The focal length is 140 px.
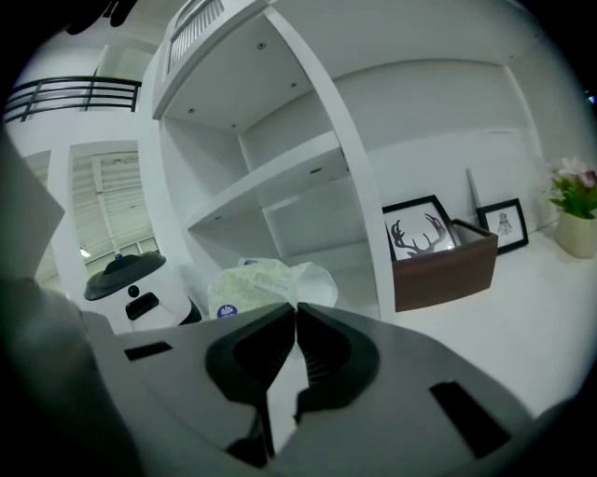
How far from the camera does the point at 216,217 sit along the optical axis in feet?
0.723

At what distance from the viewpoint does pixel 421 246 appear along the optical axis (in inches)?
8.70

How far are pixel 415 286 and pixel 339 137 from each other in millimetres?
223

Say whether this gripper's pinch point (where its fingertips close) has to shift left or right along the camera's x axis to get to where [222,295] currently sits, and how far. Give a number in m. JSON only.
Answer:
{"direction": "left", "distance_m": 0.081}

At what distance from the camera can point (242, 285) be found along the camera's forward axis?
140 mm

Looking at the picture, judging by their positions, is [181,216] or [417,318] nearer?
[417,318]

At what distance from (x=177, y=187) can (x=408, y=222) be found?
1.490 ft

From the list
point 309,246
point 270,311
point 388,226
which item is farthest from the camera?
point 309,246

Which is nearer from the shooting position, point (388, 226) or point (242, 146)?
point (388, 226)

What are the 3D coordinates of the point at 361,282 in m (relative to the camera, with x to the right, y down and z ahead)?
(0.134, 0.100, 0.280)

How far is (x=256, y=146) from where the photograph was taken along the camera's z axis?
1.178ft

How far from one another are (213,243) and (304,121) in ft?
1.155

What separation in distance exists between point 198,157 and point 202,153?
0.070ft

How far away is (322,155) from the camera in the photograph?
0.106m

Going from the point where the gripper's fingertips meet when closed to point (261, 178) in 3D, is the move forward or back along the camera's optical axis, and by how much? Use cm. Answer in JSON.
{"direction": "forward", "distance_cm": 2.3}

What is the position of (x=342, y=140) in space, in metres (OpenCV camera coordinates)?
(0.033, -0.072, 0.091)

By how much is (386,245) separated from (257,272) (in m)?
0.118

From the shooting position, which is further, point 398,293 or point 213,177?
point 213,177

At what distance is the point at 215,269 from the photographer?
0.776 feet

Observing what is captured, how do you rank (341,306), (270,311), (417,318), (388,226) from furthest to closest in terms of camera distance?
(388,226) > (341,306) > (417,318) > (270,311)

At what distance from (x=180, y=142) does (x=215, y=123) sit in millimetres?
116

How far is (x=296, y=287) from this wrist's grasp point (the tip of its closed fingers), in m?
0.013

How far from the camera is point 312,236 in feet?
1.280

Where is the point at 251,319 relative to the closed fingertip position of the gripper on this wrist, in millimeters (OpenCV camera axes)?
(-21, -4, -33)

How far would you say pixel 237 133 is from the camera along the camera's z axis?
0.343 meters

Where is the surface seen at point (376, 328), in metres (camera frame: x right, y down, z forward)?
(0.043, 0.051, 0.064)

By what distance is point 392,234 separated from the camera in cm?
26.4
